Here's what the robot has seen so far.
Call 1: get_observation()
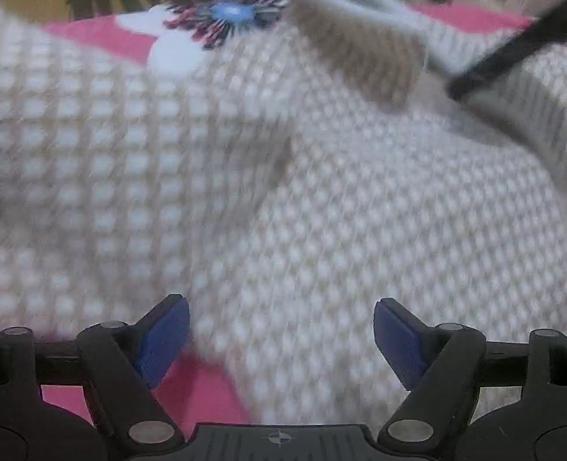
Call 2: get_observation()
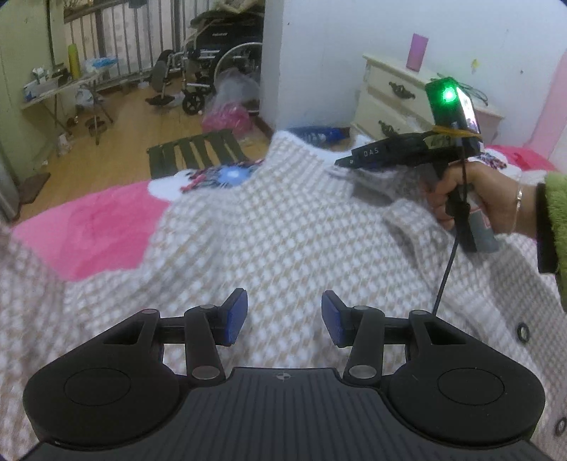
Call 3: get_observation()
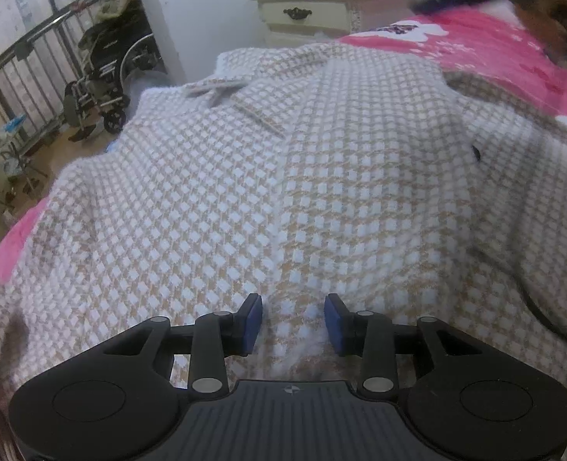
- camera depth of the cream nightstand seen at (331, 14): 0.727 m
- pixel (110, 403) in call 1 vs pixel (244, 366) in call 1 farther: Pixel (244, 366) in call 1
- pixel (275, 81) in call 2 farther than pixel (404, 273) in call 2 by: 0.856 m
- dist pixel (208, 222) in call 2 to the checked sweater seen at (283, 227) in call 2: 0.072 m
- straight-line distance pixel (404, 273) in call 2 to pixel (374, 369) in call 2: 0.175 m
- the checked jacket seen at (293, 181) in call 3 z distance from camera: 0.196 m
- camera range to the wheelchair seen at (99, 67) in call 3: 1.170 m
